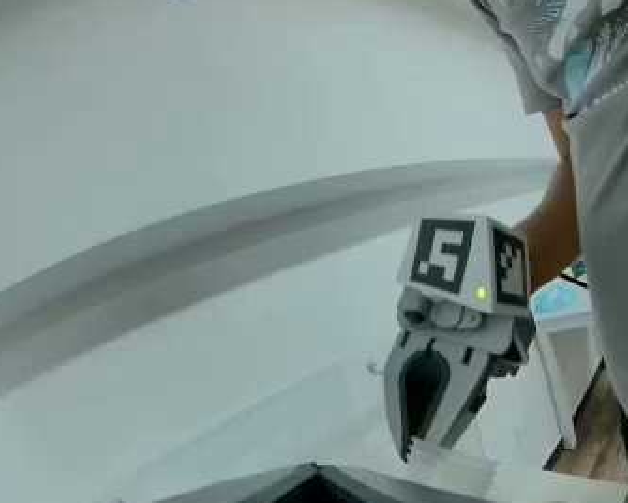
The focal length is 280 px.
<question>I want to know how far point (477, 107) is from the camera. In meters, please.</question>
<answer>~1.215 m.</answer>
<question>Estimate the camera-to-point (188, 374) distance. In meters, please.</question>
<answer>~0.572 m.</answer>
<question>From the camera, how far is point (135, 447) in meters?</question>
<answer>~0.465 m.</answer>
